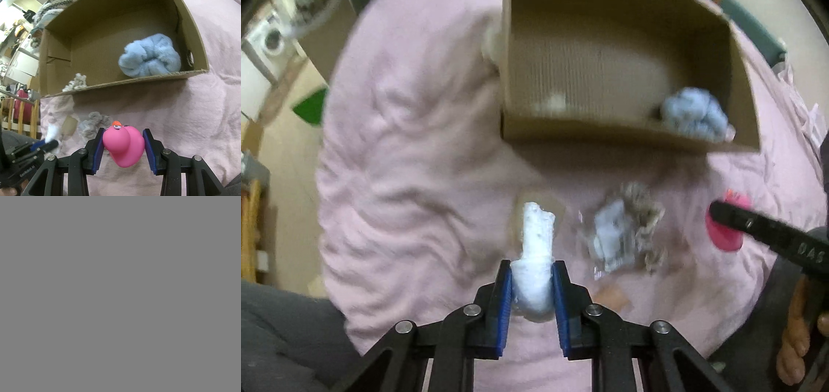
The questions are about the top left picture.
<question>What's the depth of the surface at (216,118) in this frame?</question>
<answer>Depth: 10.7 cm.</answer>
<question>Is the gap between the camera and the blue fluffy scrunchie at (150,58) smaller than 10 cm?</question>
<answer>nope</answer>
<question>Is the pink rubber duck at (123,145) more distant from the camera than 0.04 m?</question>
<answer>yep</answer>
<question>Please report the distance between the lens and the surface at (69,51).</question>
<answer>The surface at (69,51) sits about 26.5 cm away.</answer>
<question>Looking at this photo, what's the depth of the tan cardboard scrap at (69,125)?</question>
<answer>I'd say 22.1 cm.</answer>
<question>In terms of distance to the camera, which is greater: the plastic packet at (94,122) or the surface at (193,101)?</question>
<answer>Farther: the plastic packet at (94,122)</answer>
